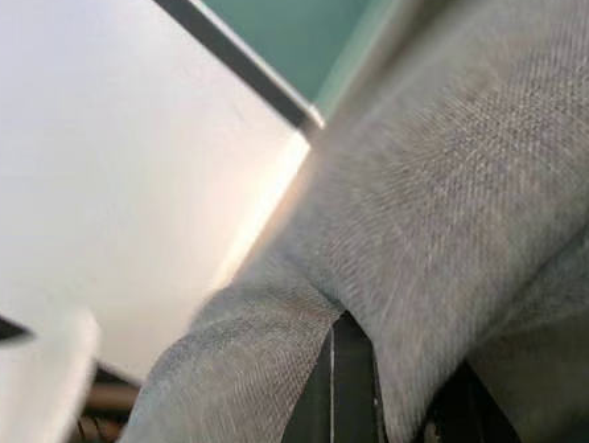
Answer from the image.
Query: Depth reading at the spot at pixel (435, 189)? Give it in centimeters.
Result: 8.0
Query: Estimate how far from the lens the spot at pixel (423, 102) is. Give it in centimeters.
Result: 9.3
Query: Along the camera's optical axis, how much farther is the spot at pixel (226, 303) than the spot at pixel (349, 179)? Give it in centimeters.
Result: 2.7
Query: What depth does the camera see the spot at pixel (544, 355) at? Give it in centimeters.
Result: 9.2
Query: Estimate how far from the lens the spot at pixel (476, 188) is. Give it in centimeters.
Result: 7.5
